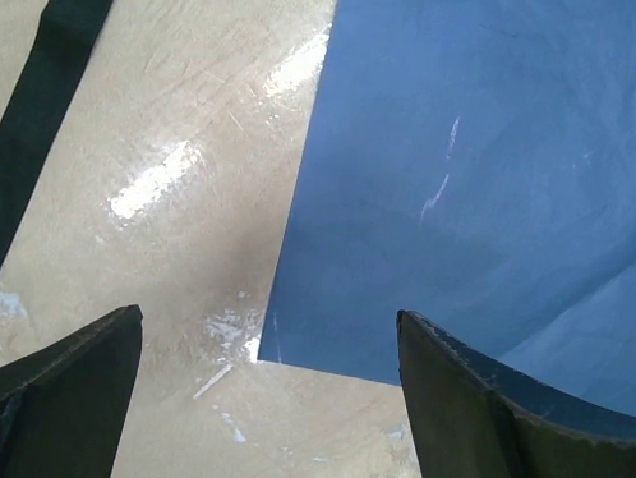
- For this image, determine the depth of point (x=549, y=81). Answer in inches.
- Somewhere near 9.4 inches.
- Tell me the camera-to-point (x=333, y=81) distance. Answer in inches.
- It's roughly 9.0 inches from the lens.
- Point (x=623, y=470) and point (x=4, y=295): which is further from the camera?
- Point (x=4, y=295) is the more distant one.
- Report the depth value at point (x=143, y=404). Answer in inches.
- Close to 9.6 inches.
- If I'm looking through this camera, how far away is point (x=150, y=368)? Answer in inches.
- Its depth is about 9.5 inches.
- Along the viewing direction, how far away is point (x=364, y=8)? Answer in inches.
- It's roughly 8.9 inches from the lens.
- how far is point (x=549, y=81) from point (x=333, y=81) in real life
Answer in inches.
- The distance is about 4.1 inches.
